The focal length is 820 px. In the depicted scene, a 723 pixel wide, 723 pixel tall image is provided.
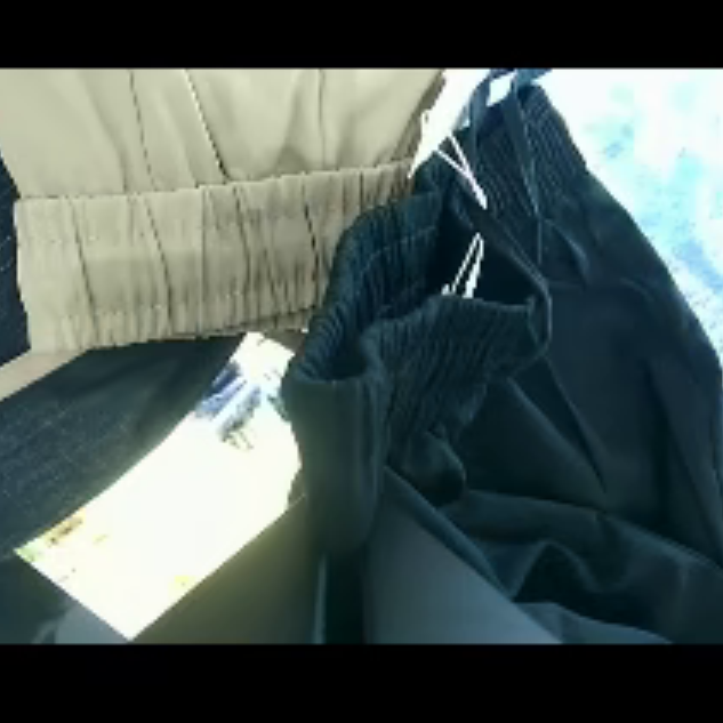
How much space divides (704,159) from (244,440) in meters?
0.33

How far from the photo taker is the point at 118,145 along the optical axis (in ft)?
0.90

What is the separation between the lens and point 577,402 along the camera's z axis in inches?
13.59

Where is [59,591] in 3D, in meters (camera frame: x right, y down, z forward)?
(-0.117, 0.089, 0.314)

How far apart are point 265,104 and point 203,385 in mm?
117

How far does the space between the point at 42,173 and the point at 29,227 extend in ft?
0.06

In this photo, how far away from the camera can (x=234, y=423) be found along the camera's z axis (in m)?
0.35

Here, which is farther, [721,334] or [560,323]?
[721,334]

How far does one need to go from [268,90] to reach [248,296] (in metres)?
0.07

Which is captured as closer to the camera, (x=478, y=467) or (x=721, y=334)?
(x=478, y=467)

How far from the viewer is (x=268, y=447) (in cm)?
35.0

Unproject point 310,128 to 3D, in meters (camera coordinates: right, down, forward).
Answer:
(-0.019, -0.085, 0.299)

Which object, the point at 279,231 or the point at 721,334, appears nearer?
the point at 279,231

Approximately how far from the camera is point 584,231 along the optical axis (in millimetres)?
342

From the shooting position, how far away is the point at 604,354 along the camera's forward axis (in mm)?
351

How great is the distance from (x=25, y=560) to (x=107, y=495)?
38 millimetres

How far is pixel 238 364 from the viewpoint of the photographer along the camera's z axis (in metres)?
0.35

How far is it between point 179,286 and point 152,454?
7.7cm

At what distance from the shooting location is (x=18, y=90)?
263 mm

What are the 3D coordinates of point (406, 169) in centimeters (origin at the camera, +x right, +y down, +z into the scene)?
(1.7, -7.2, 31.2)

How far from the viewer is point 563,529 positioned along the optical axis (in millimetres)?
325
